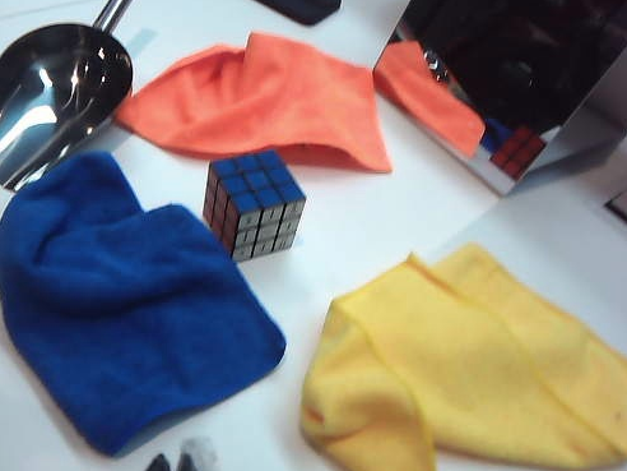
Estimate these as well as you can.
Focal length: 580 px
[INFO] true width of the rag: 15 cm.
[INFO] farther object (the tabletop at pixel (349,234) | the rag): The tabletop.
